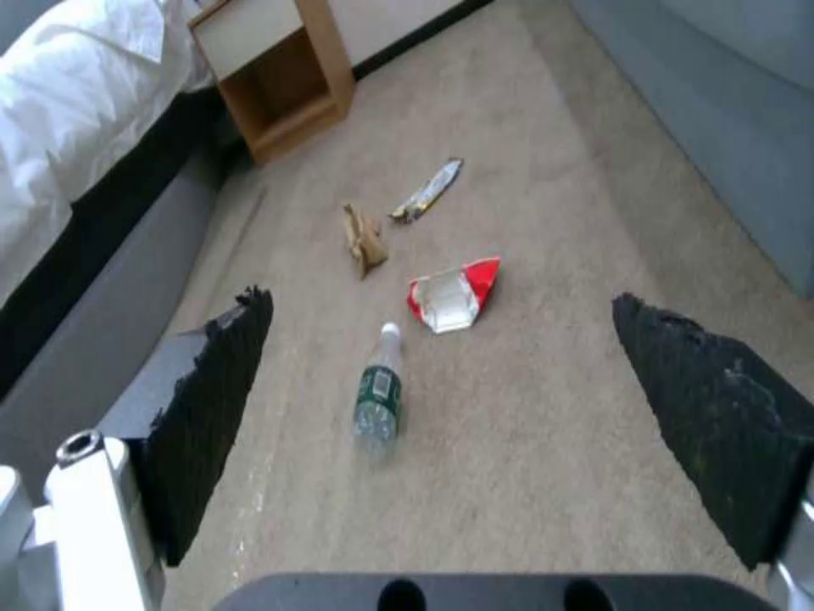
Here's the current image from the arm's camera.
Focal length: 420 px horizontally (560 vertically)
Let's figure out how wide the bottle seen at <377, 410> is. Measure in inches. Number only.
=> 2.2
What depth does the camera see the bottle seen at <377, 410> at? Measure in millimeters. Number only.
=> 550
